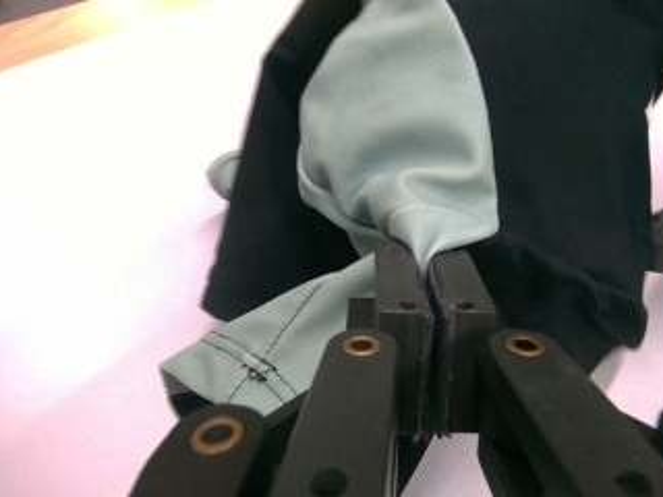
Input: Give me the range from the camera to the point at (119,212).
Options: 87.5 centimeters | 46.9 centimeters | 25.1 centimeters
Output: 25.1 centimeters
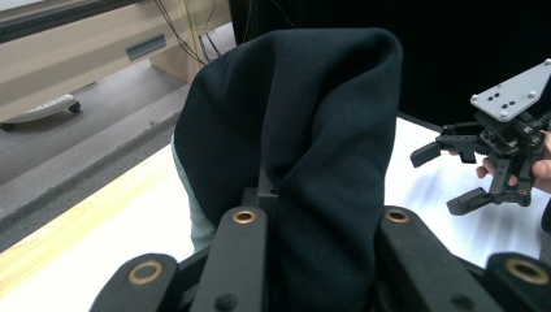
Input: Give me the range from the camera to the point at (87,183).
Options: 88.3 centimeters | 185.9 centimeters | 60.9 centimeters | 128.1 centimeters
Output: 128.1 centimeters
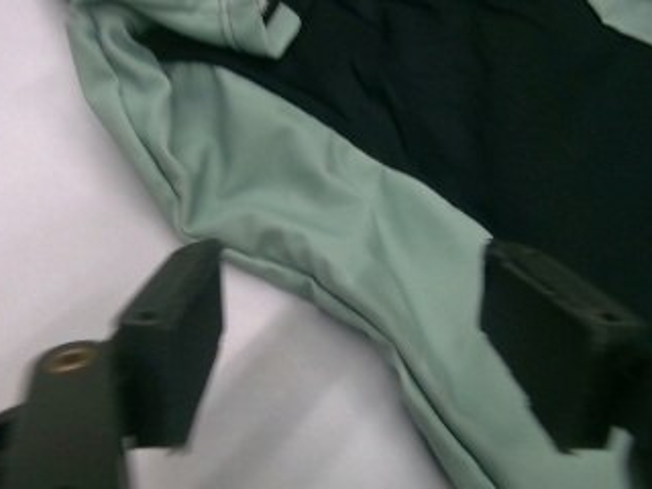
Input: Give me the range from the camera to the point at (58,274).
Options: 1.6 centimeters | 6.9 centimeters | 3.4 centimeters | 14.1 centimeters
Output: 14.1 centimeters
